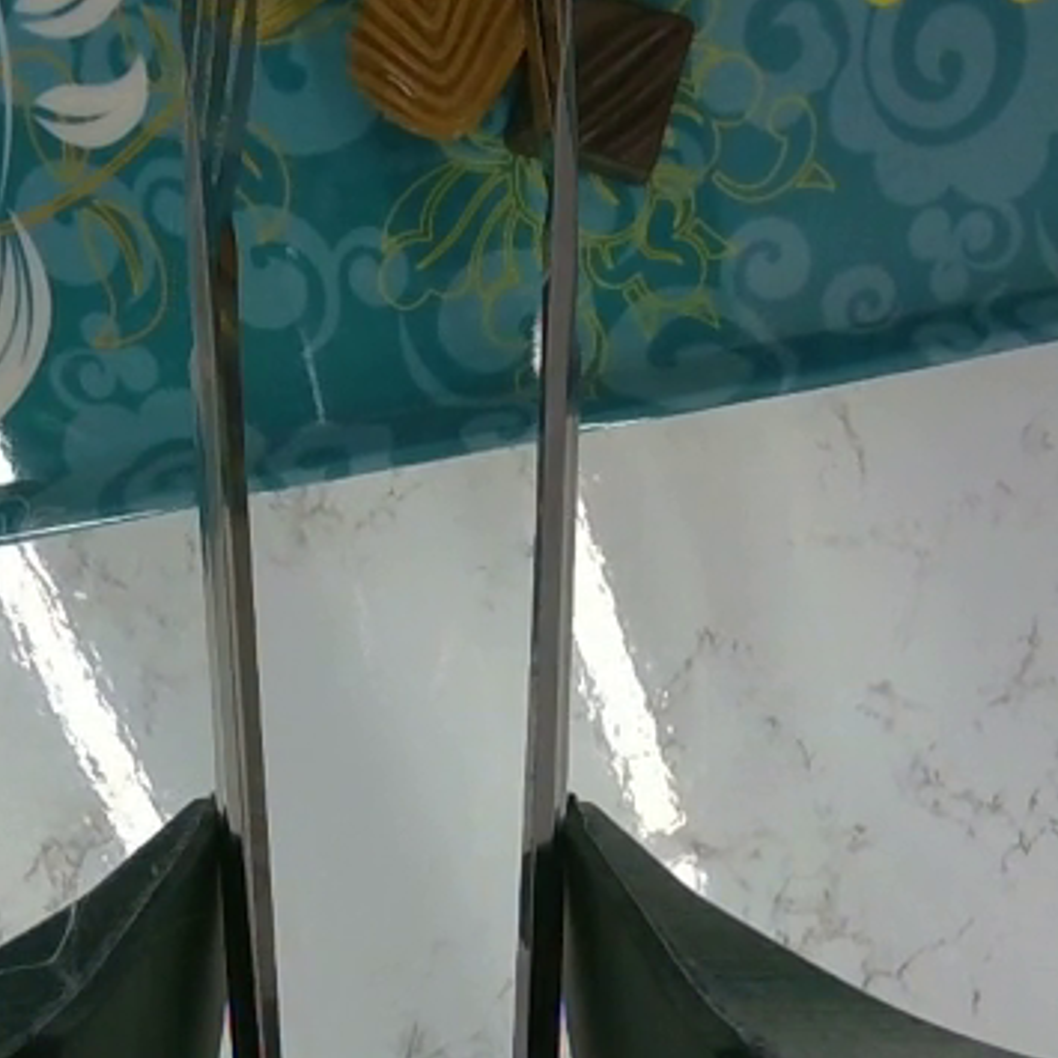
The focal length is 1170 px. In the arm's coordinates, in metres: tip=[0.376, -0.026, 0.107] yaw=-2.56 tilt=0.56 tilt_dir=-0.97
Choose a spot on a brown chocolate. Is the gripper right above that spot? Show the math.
Brown chocolate: at (633, 46)
Where the gripper would land: (399, 628)
Error right in the picture: about 0.038 m
Error up in the picture: about 0.104 m
Picture right, in the arm's axes = (cos(yaw), sin(yaw)) = (cos(-2.56), sin(-2.56)) = (-0.836, -0.549)
Picture up, in the arm's axes = (-sin(yaw), cos(yaw)) = (0.549, -0.836)
Move = error right * picture right + error up * picture up = 0.038 * (-0.836, -0.549) + 0.104 * (0.549, -0.836) = (0.025, -0.108) m
New position = tip + move = (0.376, -0.026) + (0.025, -0.108) = (0.401, -0.134) m
Distance to move = sqrt(0.025^2 + (-0.108)^2) = 0.111 m
Lined up (within 0.02 m)? 0.111 >= 0.02, so no
